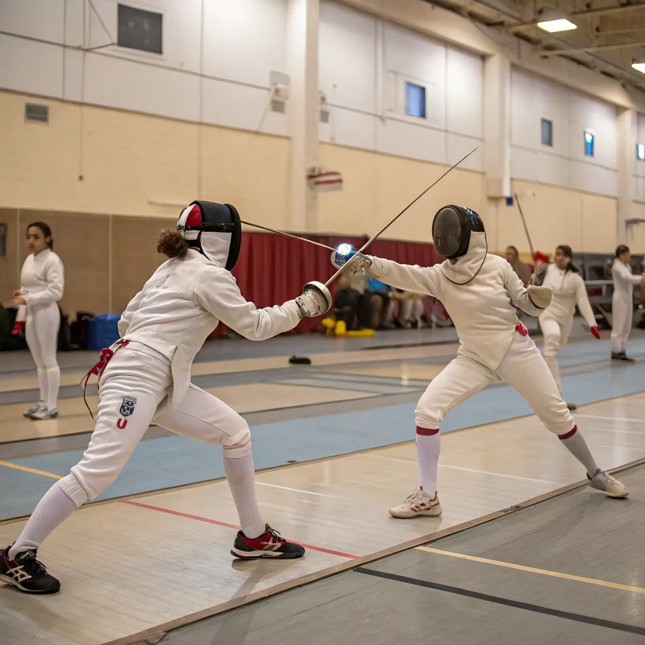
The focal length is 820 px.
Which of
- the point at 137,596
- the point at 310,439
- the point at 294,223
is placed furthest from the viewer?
the point at 294,223

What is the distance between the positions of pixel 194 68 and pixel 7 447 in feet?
32.5

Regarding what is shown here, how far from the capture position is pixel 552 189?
21.5m

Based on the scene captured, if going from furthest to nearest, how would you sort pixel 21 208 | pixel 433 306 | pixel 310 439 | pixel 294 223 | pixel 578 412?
pixel 433 306 → pixel 294 223 → pixel 21 208 → pixel 578 412 → pixel 310 439

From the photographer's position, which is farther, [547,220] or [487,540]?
[547,220]

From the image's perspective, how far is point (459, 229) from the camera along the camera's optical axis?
370 cm

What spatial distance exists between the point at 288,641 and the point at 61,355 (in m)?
9.88

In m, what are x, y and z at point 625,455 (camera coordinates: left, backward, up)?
(-1.79, -4.86, -0.78)

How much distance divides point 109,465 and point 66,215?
10.4 meters

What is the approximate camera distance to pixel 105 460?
2658mm

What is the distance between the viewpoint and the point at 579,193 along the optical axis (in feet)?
74.5

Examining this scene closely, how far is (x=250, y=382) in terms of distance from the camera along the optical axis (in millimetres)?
8398

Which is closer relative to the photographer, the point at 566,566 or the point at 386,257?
the point at 566,566

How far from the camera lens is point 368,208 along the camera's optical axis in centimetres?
1692

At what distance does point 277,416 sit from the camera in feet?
20.5

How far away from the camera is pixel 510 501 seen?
386cm

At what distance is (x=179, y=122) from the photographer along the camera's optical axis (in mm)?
13594

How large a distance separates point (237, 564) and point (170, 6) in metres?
12.0

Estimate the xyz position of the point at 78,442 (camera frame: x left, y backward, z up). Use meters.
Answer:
(1.55, -5.21, -0.76)

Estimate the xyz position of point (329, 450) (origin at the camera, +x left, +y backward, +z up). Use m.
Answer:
(-0.04, -5.05, -0.79)

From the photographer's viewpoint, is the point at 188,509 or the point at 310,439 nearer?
the point at 188,509

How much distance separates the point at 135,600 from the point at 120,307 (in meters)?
11.3

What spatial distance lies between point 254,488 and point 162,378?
0.55 metres
